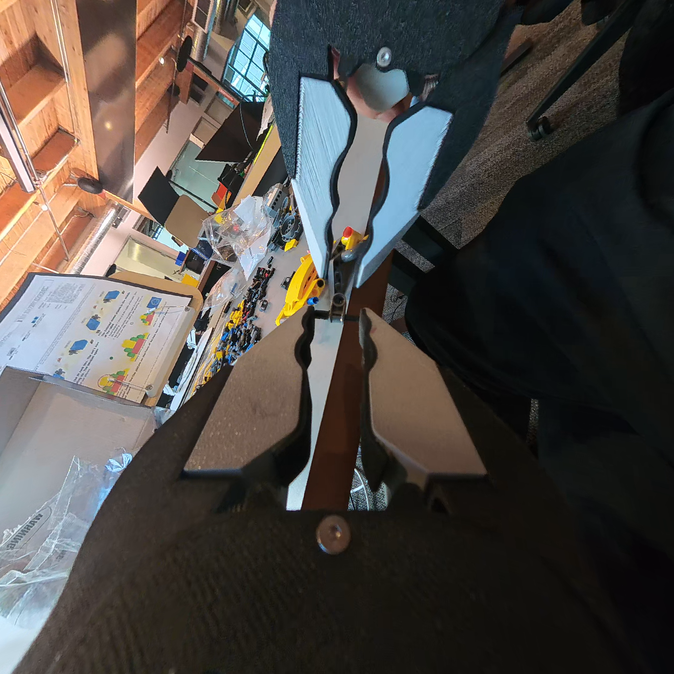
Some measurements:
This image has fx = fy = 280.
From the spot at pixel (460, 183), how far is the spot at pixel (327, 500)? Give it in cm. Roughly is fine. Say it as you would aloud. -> One hundred forty-three centimetres.
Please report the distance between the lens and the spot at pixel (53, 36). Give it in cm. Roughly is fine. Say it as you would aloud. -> Three hundred fifty-five centimetres.
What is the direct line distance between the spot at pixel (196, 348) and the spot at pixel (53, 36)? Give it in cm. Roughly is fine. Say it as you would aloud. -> Five hundred sixty-seven centimetres.
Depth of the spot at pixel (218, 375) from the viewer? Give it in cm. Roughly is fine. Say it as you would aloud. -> Nine centimetres.
